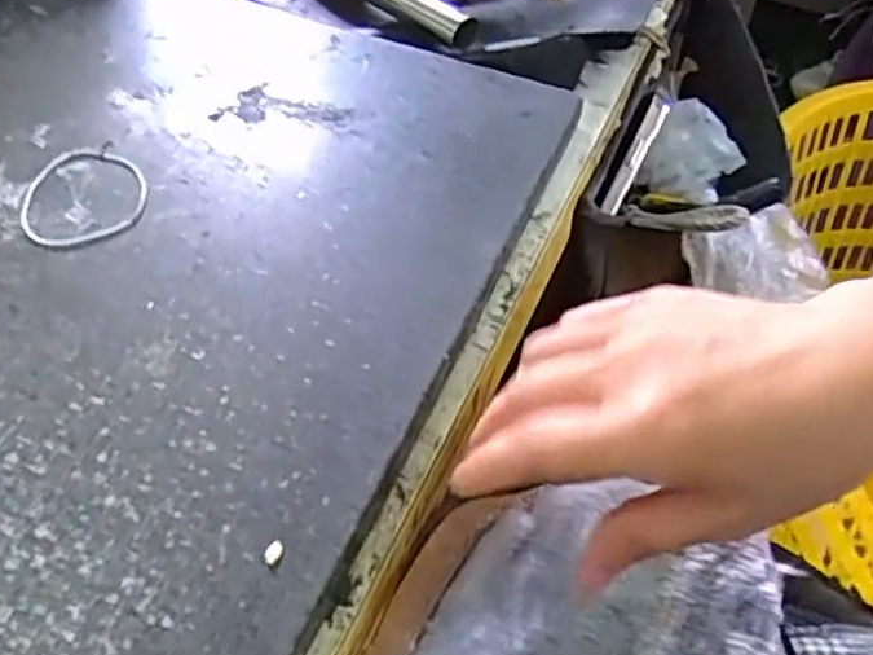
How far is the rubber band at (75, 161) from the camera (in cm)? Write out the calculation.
Edge pixels: (21, 200), (147, 199)
Actual size ~ 5.3 cm
Apparent size = sqrt((147 - 21)**2 + (200 - 199)**2) = 126 px
Focal length ~ 860 px
Distance from the camera = focal length * actual size / apparent size = 860 * 5.3 / 126 = 36.2 cm
